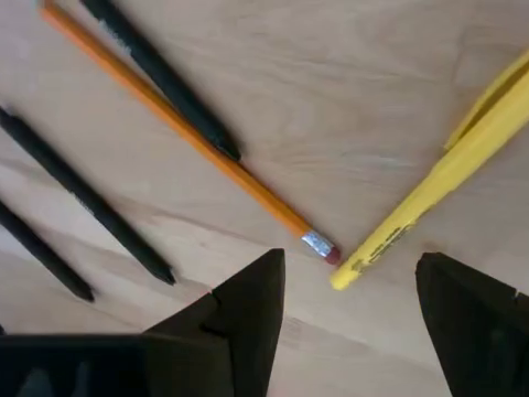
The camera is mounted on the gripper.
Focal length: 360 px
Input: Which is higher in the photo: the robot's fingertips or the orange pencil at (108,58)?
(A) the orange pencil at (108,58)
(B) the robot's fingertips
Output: A
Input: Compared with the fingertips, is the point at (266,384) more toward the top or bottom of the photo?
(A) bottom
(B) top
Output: A
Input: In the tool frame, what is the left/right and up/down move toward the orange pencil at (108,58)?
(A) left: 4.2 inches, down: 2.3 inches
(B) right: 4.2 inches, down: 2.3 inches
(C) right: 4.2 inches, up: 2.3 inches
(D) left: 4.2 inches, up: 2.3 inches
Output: D
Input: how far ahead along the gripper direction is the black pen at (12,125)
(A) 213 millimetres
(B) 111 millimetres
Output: B
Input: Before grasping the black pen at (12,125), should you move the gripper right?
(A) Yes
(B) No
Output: B
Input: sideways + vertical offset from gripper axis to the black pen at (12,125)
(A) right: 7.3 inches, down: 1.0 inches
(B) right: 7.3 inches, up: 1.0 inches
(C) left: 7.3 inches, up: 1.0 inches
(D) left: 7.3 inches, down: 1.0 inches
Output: C
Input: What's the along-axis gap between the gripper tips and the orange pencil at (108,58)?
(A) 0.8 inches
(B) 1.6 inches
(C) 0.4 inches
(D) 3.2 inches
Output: D
